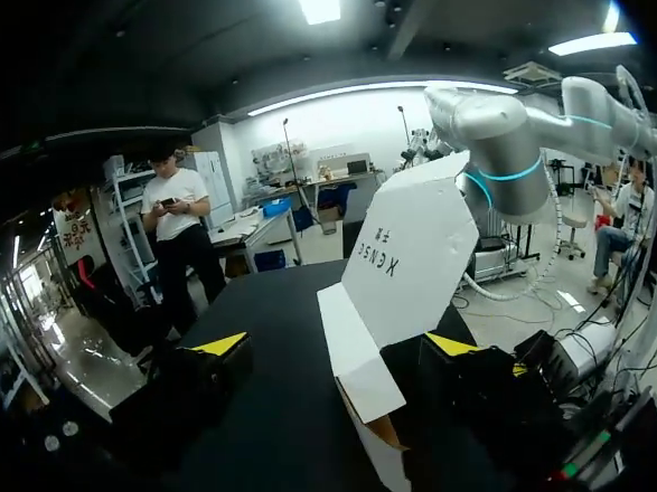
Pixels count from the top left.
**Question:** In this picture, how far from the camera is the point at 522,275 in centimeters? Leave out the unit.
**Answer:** 149

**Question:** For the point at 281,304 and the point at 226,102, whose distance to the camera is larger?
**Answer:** point at 226,102

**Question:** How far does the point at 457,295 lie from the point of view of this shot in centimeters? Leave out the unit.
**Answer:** 155

